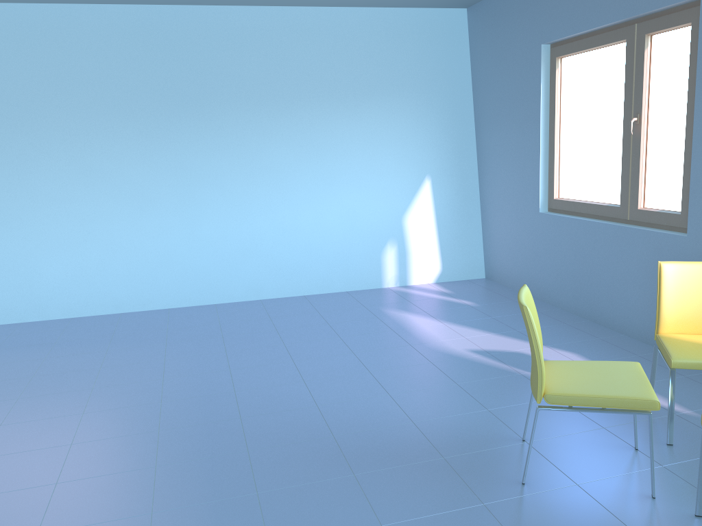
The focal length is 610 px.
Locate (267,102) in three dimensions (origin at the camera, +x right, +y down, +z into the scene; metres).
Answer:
(-0.72, -1.38, 5.21)

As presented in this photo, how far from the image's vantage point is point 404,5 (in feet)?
17.8

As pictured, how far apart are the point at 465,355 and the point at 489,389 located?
53 centimetres

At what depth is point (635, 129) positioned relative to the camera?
378 centimetres

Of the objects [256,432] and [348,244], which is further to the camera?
[348,244]

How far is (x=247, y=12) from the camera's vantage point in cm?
514

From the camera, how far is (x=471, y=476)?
7.83 ft

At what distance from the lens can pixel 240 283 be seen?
5.31m

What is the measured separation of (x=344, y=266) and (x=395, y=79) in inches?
69.0

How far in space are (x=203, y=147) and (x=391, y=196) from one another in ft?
5.56

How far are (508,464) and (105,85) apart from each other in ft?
13.8

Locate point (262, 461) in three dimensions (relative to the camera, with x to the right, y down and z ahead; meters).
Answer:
(-0.38, 0.84, 2.58)

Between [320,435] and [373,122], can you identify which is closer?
[320,435]

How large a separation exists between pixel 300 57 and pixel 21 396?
3438 millimetres

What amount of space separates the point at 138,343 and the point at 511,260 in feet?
10.2

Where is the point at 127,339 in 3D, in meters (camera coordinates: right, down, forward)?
(-1.61, 0.55, 4.39)

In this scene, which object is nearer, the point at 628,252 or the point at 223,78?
the point at 628,252

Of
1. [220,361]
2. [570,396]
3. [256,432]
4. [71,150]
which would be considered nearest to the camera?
[570,396]

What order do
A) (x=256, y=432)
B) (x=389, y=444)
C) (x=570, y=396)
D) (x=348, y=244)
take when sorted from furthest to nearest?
1. (x=348, y=244)
2. (x=256, y=432)
3. (x=389, y=444)
4. (x=570, y=396)

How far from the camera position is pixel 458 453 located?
2.57 m

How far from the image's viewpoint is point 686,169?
3.42 meters

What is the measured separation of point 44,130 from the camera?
4775 mm

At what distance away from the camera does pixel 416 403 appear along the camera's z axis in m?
3.08
